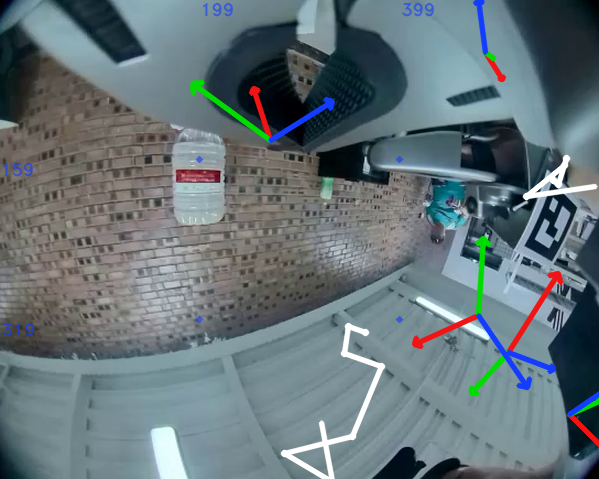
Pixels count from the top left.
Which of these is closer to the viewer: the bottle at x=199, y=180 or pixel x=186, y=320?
bottle at x=199, y=180
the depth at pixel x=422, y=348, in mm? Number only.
1663
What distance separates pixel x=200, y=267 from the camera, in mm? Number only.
1019
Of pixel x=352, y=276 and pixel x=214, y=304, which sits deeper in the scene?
pixel x=352, y=276
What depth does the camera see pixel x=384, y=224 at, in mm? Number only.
2014
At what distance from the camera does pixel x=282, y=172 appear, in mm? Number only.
1105
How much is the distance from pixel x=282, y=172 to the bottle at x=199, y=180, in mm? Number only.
620
